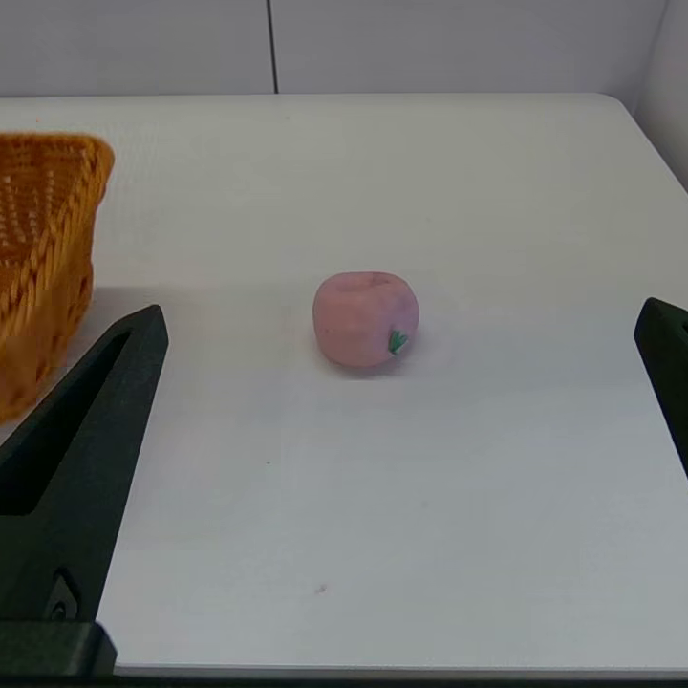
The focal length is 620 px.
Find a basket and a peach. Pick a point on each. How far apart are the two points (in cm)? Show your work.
Basket: pixel (54, 259), depth ≈ 32.9 cm
Peach: pixel (364, 318), depth ≈ 36.0 cm
Offset in the image plane ≈ 16.9 cm
Depth offset = 36.0 - 32.9 = 3.1 cm
Total distance = √(offset in the image plane² + depth offset²) = √(16.9² + 3.1²) = 17.2 cm
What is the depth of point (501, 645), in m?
0.272
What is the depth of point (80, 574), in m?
0.082
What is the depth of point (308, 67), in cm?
65.9
